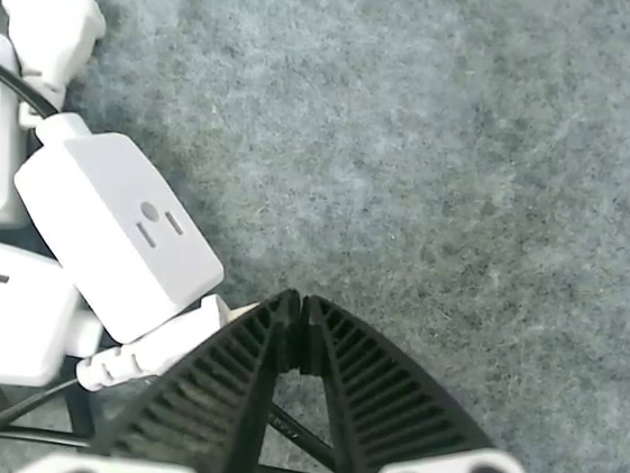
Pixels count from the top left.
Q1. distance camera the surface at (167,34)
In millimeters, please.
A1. ~155 mm

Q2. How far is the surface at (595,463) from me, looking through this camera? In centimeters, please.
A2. ~15.7 cm

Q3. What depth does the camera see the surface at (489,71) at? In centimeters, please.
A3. ~16.3 cm

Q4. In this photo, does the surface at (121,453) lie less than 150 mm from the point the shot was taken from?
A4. yes

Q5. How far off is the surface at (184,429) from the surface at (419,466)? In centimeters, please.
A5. ~3.8 cm

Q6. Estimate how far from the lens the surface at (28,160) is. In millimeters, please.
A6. ~125 mm

